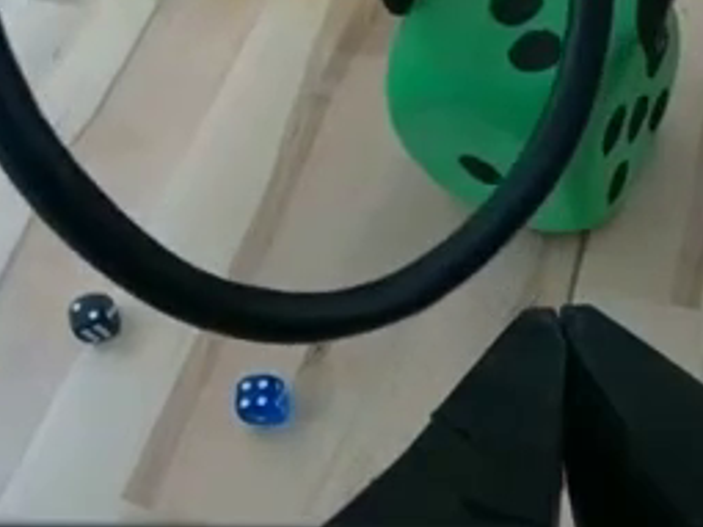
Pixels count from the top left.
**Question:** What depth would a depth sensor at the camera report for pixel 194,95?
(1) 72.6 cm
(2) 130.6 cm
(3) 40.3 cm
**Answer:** (3)

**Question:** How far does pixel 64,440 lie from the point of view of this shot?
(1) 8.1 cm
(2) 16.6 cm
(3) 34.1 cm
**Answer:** (3)

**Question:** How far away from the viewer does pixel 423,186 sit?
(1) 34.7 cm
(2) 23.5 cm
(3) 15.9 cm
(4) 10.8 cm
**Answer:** (1)

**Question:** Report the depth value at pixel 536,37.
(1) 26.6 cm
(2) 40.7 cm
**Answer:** (1)

